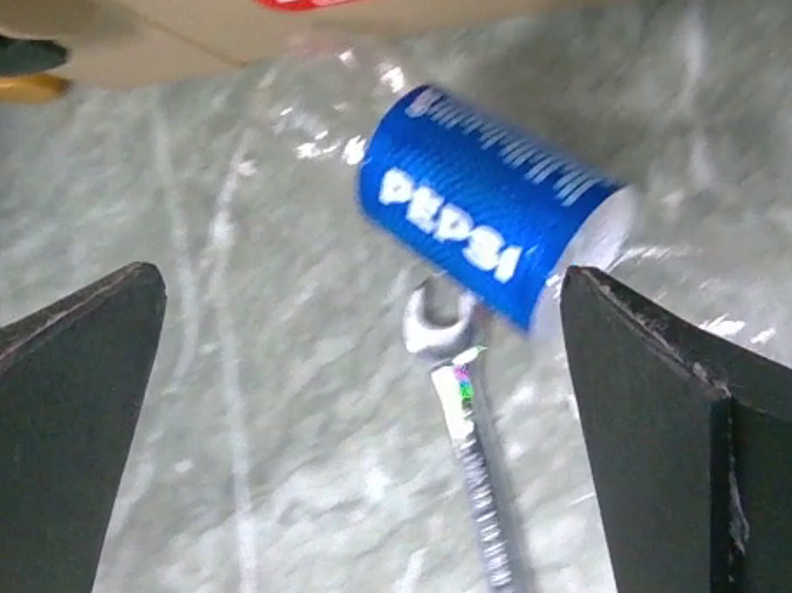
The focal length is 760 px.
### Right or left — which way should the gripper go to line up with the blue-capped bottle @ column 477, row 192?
Right.

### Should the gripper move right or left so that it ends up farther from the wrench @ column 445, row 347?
Left.

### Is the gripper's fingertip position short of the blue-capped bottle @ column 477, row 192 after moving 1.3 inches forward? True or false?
True.

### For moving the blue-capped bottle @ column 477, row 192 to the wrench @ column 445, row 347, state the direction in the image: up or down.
Down.

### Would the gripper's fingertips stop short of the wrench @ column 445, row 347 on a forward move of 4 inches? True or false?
False.

